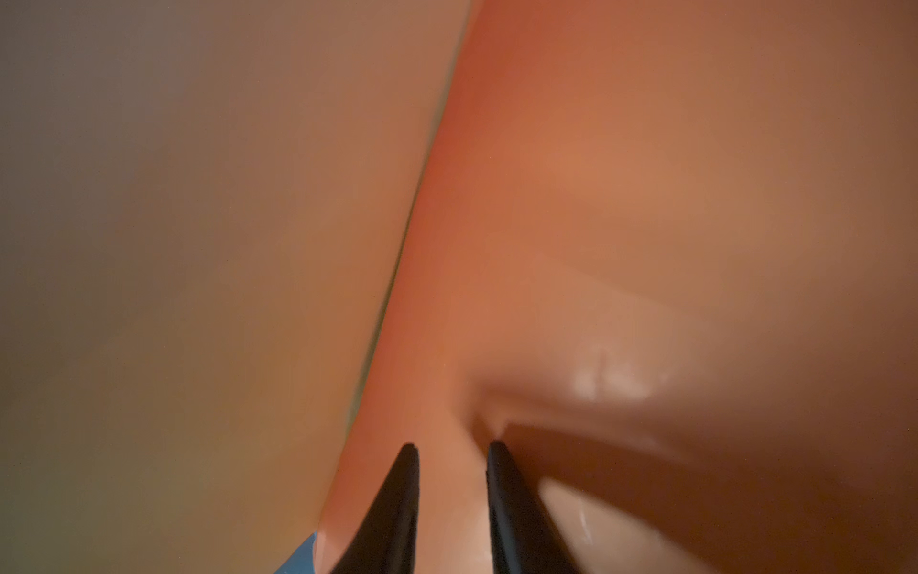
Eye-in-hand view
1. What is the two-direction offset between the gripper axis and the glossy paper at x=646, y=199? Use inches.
You'd move 1.6 in right and 2.8 in up.
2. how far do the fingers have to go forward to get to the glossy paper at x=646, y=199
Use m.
Close to 0.007 m.
